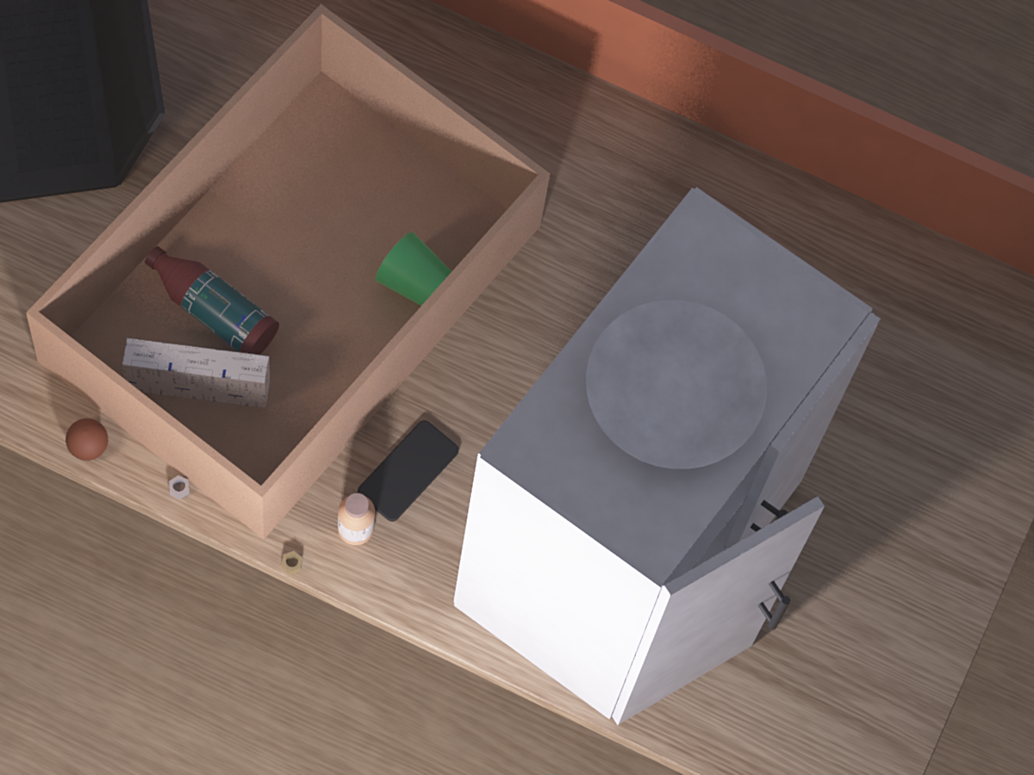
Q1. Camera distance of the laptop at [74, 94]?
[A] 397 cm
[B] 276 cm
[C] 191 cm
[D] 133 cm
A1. A

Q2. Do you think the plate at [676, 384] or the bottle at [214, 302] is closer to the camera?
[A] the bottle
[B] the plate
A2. B

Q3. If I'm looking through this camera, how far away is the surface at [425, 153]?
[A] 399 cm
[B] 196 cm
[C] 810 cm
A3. A

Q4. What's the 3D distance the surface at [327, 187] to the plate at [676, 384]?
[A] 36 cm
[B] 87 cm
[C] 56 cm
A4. B

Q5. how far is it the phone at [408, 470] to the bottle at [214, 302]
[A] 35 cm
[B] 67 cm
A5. A

